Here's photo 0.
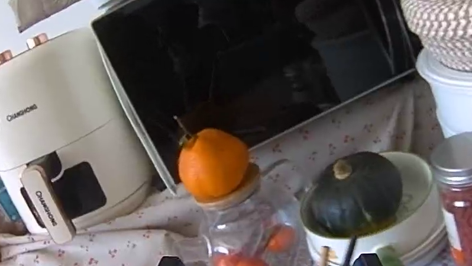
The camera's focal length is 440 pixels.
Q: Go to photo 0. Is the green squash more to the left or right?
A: right
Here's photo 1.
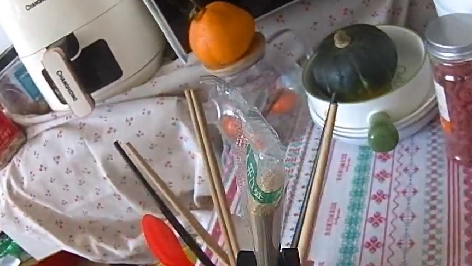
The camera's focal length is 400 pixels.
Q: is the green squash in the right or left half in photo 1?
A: right
